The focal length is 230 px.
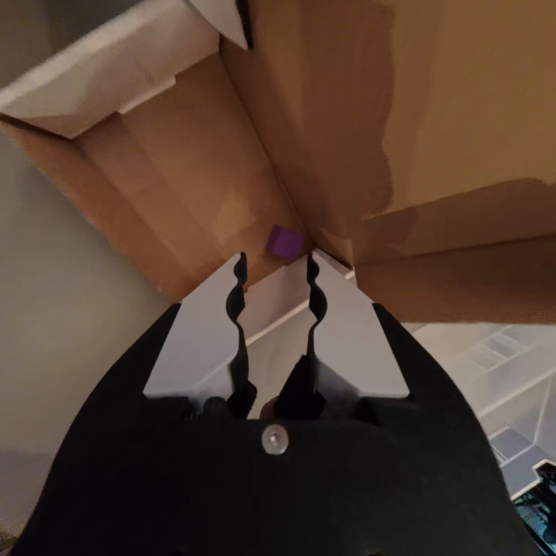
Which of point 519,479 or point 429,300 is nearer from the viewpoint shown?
point 429,300

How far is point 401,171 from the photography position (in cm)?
10.9

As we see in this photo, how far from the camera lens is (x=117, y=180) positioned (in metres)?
0.148

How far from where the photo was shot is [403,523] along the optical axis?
39 millimetres

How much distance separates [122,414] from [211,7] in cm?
14.2

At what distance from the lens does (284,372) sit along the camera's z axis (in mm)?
243

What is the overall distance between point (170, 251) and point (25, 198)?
0.272ft

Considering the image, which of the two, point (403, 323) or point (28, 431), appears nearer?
point (28, 431)

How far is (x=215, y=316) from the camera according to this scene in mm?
86

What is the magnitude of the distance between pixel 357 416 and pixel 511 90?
0.119 meters

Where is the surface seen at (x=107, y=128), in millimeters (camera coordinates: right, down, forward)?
(-101, -88, 138)

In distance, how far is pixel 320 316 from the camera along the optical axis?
4.04 inches

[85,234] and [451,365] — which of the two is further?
[451,365]

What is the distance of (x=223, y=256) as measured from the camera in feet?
0.598

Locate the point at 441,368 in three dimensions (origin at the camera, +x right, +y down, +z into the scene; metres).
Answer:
(0.048, 0.027, 0.069)

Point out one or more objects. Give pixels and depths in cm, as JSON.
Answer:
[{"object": "purple cube", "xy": [285, 241], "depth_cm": 17.0}]

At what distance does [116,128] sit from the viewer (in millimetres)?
139

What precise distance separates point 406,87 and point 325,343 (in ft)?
0.334
